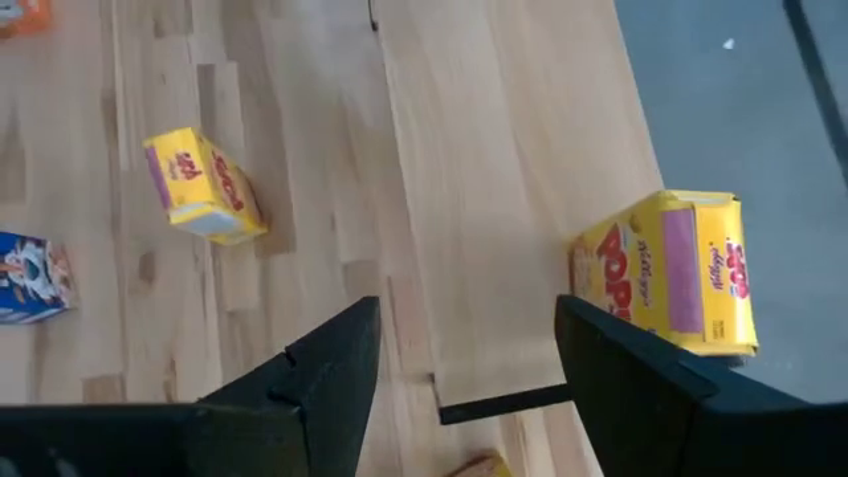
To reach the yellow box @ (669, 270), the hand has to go right.
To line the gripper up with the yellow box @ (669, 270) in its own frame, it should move 9.5 centimetres to the right and 2.5 centimetres down.
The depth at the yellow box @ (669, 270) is 19.1 centimetres.
